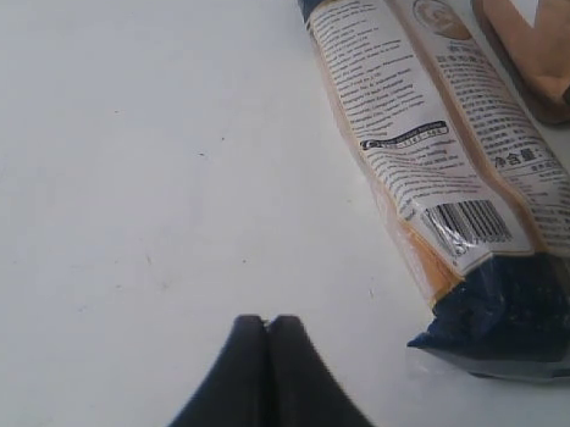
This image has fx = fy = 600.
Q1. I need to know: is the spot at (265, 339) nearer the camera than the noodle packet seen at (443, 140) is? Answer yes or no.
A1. Yes.

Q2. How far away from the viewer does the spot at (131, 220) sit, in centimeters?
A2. The depth is 29.1 centimeters.

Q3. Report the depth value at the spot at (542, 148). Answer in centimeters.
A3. Close to 25.8 centimeters.

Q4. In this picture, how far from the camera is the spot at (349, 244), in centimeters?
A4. Its depth is about 27.4 centimeters.

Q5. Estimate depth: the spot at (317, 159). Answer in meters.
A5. 0.305 meters, roughly.

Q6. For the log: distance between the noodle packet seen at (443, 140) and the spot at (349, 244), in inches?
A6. Best guess: 2.4 inches.

